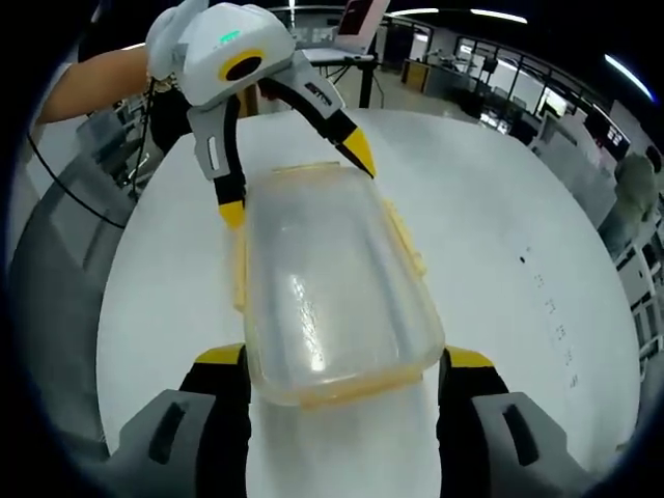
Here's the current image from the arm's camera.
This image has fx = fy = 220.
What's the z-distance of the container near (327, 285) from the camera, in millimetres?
124 millimetres
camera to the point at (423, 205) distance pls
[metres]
0.274 metres
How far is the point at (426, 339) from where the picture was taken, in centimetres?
10.3 centimetres
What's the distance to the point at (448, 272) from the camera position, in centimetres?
21.6 centimetres
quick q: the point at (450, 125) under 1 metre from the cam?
yep
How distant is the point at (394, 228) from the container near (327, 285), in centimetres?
6.0 centimetres
